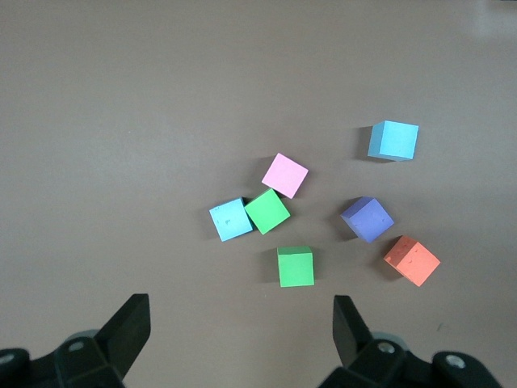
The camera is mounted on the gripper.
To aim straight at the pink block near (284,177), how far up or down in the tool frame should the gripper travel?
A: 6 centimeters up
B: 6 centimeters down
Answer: A: 6 centimeters up
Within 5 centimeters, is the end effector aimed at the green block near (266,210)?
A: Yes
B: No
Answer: A: Yes
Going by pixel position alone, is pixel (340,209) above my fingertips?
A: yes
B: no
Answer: A: yes
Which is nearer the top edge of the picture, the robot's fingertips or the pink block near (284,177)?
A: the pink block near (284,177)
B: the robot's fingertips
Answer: A: the pink block near (284,177)
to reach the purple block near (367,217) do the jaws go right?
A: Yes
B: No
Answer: A: Yes
